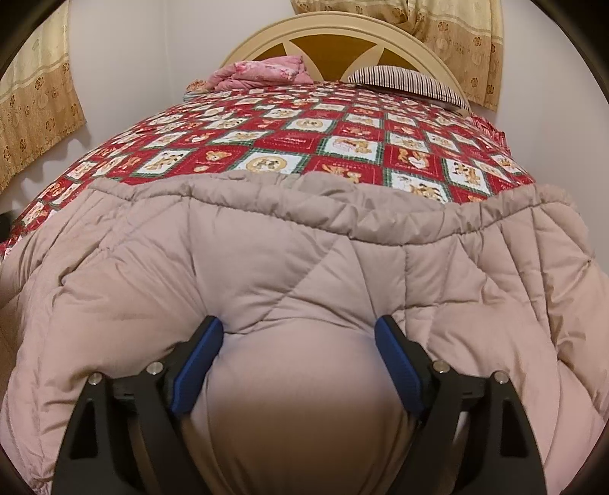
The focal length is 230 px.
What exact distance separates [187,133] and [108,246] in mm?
392

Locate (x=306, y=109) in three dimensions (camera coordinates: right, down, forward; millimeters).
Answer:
(23, -376, 497)

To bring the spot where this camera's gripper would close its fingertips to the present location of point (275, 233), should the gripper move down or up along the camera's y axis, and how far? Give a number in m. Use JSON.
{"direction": "up", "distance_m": 0.049}

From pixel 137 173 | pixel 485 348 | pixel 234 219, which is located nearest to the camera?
pixel 485 348

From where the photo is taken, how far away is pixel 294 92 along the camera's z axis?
75.3cm

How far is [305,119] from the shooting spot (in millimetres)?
411

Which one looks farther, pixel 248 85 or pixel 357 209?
pixel 248 85

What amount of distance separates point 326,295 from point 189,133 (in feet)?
1.52

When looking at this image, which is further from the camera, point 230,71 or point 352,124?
point 230,71

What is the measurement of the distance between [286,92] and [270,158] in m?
0.72

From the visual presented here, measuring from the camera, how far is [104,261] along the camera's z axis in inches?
4.06

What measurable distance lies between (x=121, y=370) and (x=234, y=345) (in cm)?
5.2

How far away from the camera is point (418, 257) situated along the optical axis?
11.2cm

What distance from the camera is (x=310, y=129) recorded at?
37.3 centimetres

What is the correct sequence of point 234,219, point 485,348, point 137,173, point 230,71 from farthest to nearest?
point 230,71 > point 137,173 > point 234,219 > point 485,348

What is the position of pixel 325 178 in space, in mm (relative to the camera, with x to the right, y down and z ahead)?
(17, -51, 140)

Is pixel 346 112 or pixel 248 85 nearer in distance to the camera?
pixel 346 112

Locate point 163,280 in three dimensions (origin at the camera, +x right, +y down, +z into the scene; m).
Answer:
(-0.065, 0.010, 0.101)

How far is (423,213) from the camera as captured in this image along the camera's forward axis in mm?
126

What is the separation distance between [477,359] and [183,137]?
0.51 meters

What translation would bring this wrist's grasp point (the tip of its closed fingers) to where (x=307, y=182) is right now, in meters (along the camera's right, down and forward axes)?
(0.005, -0.085, 0.011)

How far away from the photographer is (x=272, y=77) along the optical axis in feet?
2.98

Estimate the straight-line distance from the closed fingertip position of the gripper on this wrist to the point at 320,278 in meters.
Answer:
0.04

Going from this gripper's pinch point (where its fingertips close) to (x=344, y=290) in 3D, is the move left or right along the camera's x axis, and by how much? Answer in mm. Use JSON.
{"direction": "right", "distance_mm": 20}

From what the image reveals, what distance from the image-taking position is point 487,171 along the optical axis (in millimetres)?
310

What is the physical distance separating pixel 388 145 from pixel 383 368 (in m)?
0.35

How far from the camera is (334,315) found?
3.94 inches
